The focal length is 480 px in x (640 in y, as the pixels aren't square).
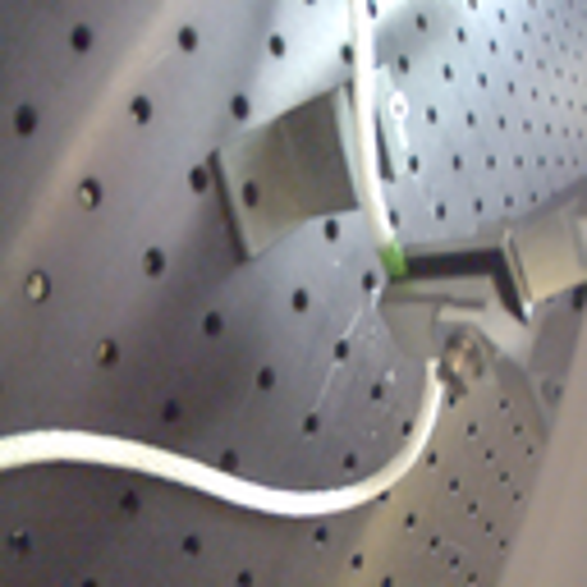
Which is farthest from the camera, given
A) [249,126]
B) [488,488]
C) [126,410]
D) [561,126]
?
[561,126]

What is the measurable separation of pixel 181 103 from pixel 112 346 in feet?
0.205

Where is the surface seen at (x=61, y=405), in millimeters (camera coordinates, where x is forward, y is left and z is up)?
(129, 69, -24)

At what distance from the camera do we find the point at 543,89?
302mm

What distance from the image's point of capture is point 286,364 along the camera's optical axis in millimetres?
177

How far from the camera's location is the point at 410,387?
21.8 cm

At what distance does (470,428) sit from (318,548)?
0.115m

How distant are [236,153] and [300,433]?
8.2 cm

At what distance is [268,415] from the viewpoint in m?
0.172

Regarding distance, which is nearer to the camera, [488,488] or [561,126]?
[488,488]

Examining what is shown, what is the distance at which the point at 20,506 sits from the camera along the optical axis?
0.121 meters

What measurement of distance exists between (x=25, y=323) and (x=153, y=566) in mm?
73

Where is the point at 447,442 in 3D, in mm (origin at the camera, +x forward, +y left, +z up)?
(238, -77, -57)

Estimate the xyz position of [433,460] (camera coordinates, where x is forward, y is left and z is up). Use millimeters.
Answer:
(235, -69, -63)

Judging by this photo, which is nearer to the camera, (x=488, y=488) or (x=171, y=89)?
(x=171, y=89)

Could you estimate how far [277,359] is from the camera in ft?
0.572

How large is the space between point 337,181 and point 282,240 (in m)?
0.029

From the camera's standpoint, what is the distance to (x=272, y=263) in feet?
0.564

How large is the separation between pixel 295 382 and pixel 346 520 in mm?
55

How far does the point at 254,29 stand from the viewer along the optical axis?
0.164 meters

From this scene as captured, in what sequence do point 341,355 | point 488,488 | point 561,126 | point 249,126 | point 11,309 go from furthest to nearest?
point 561,126, point 488,488, point 341,355, point 249,126, point 11,309

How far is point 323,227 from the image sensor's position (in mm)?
186

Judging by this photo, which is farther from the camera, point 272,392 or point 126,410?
point 272,392
